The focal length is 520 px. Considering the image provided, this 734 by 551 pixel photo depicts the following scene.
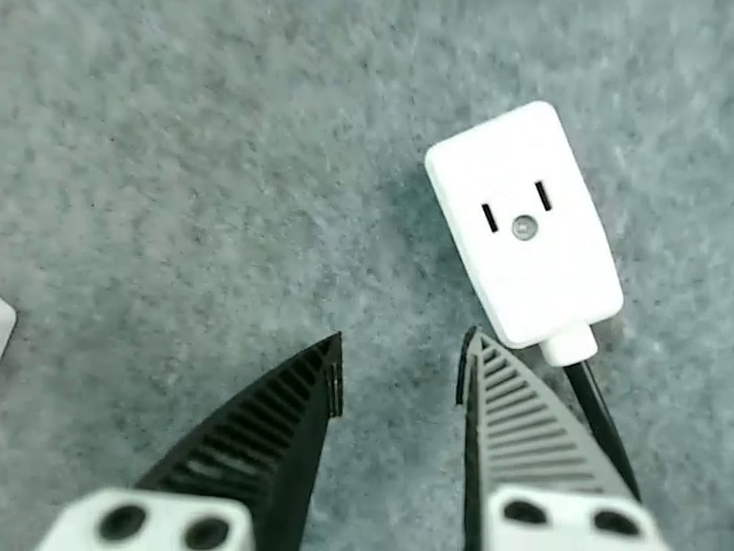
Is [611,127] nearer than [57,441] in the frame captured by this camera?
Yes

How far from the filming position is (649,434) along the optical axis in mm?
123

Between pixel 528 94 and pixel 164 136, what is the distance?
101 mm

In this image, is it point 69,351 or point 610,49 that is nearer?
point 610,49

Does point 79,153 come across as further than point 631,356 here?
Yes

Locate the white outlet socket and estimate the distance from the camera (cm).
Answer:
(524, 224), 11.1 cm

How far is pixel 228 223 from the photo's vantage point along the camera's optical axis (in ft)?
0.481

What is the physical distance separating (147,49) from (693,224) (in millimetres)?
152

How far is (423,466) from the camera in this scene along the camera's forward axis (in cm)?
13.7

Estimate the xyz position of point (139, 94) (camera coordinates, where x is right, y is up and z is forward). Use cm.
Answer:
(-6.6, 5.3, 15.2)

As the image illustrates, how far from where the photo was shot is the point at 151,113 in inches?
5.96

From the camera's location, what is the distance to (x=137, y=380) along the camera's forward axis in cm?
15.7

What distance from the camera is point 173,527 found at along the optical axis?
0.072 m

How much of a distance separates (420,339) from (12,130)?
14.4cm

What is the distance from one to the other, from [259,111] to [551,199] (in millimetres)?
82

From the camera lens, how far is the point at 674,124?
0.119 meters

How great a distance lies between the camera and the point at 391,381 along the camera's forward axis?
0.453ft

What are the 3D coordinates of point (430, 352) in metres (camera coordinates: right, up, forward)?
(0.017, -0.020, 0.135)
